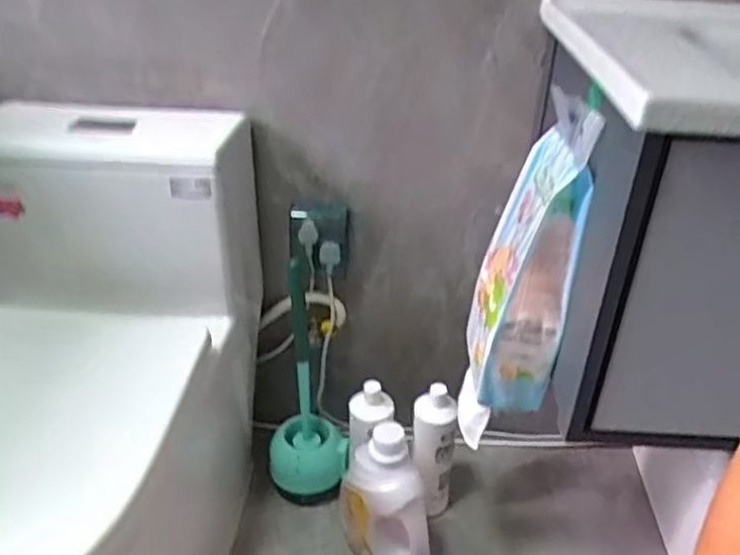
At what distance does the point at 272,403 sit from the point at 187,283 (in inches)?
14.07

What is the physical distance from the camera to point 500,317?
85.3 cm

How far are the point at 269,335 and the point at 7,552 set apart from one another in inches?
20.72

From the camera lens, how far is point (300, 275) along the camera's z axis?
4.054 feet

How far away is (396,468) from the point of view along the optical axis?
3.332 feet

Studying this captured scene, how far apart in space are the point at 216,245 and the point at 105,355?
0.787ft

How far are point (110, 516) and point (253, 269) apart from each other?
0.467m

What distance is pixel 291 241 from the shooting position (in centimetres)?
121.0

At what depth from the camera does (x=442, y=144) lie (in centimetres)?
107.2

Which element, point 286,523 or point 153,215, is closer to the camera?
point 153,215

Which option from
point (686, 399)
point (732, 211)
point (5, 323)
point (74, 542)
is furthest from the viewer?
point (74, 542)

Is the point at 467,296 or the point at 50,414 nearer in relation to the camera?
the point at 50,414

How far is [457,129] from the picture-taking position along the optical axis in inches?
41.73

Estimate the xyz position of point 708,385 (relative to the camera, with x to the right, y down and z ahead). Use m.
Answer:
(0.379, 0.122, 0.753)

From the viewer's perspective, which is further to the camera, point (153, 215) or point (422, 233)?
point (422, 233)

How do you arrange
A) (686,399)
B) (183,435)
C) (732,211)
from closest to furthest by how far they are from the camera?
(732,211) → (686,399) → (183,435)

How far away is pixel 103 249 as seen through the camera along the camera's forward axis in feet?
3.526

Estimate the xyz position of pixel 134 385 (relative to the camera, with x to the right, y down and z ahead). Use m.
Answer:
(-0.377, 0.174, 1.115)

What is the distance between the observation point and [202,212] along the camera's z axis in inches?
40.42

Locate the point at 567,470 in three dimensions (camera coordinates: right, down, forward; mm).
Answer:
(391, 382, 1337)

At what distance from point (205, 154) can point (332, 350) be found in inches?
16.84

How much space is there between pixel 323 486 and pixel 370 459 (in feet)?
0.723

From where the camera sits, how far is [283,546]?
116.4 centimetres
